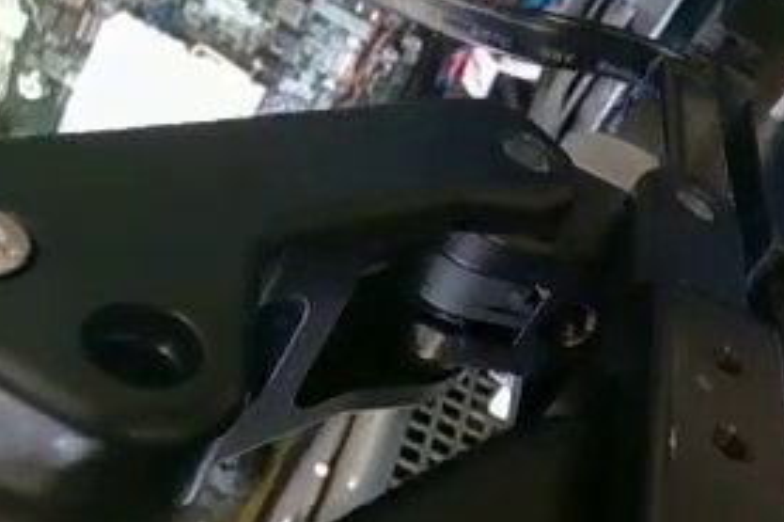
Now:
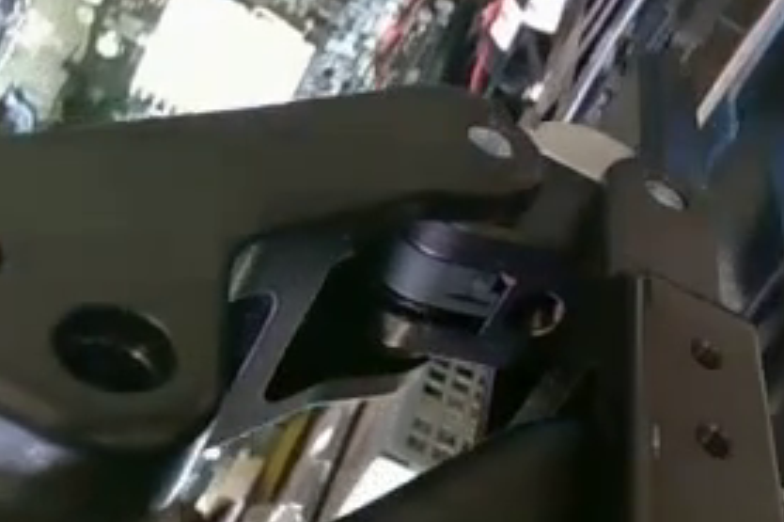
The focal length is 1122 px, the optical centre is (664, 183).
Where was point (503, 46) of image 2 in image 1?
[478, 95]
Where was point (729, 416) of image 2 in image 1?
on the gripper
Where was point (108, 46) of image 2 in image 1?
[31, 87]
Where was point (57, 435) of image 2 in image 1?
on the gripper
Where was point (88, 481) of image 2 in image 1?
on the gripper
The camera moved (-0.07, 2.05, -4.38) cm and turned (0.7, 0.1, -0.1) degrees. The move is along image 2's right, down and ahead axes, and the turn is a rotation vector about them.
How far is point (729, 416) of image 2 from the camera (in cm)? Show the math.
Match in image 1: it moves with the camera, so can't triangulate
Estimated depth ≈ 8.8 cm
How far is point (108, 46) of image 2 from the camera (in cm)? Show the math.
Match in image 1: (31, 87)
Lens distortion: small
Corrected for the turn = (31, 87) rotated by (-0.7, -0.1, 0.1) degrees = (29, 100)
Disparity in x = 29 − 108 = -79 px
Pixels from centre = 29 − 664 = -635 px
Depth = (focal length × move right − pixels from centre × move ahead) ÷ disparity = (1122 × (-0.07) − (-635) × (-4.38)) ÷ (-79) = (-78.54 − 2781.3) ÷ (-79) = -2859.84 ÷ (-79) = 36.2 cm
